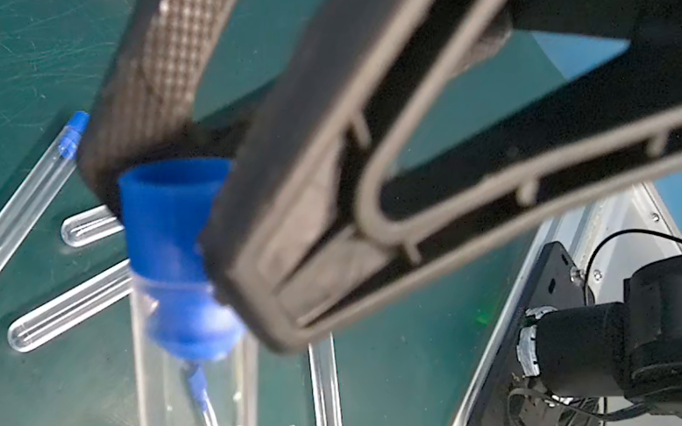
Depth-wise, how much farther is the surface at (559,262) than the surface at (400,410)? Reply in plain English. Just about 14.9 cm.
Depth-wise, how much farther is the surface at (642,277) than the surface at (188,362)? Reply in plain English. Just about 36.1 cm.
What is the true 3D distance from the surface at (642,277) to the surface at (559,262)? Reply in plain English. ~10.9 cm
